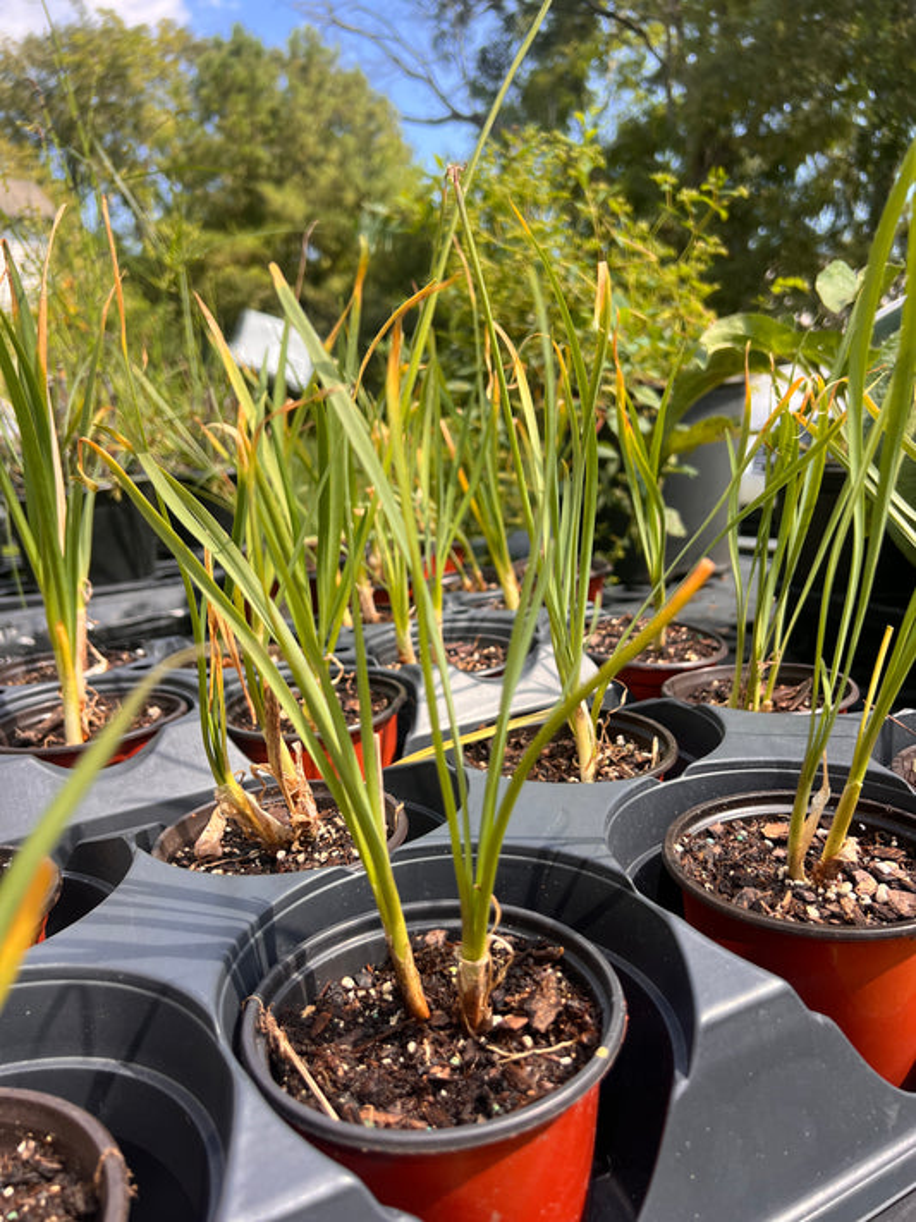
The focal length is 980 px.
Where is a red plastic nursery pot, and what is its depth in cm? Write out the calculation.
Position in the image: (308, 763)
Opposite edges: (231, 738), (397, 719)
Size in the image = sqrt((397 - 231)^2 + (738 - 719)^2) = 167 px
Actual size ≈ 9.5 cm
Distance = focal length * actual size / size in the image = 980 * 9.5 / 167 = 55.7 cm
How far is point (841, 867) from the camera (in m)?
0.38
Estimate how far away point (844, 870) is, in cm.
38.0
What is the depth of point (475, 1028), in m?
0.31
